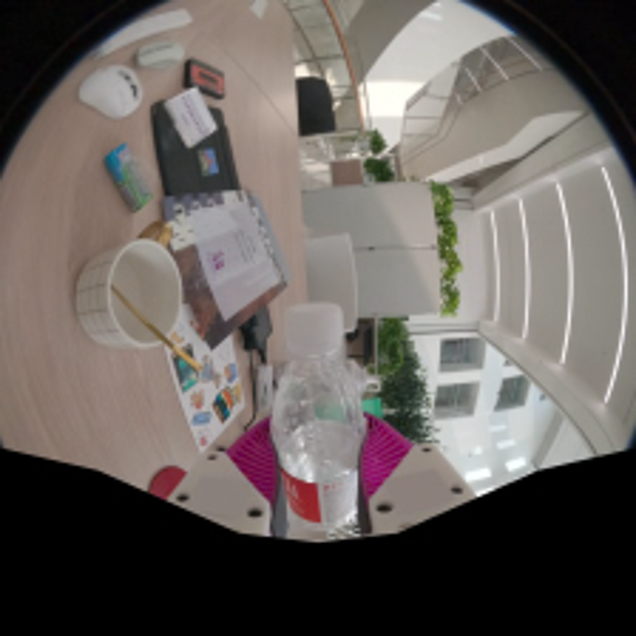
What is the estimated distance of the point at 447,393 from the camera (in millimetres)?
6019

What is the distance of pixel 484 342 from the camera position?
6.077 metres

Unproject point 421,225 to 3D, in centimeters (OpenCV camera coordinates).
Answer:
(111.8, -99.6, 243.0)

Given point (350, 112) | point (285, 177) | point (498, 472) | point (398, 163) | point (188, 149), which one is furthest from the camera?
point (398, 163)

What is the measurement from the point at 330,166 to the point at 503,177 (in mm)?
5246

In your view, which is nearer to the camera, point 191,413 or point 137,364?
point 137,364

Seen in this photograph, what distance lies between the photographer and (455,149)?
13.386ft

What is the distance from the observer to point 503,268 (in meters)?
5.551

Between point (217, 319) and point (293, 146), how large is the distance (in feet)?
2.354

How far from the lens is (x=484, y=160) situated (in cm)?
403.2

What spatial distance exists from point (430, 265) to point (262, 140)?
243.1cm

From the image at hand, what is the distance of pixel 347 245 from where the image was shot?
0.875 metres

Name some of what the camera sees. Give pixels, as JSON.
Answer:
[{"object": "light-coloured table", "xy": [86, 200]}]

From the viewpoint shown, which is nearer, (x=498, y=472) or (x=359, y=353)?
(x=359, y=353)

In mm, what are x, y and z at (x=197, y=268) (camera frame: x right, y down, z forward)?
(-160, -63, 293)

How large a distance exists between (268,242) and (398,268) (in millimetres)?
2363

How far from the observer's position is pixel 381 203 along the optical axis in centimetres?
247.3

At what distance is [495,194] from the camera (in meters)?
4.832
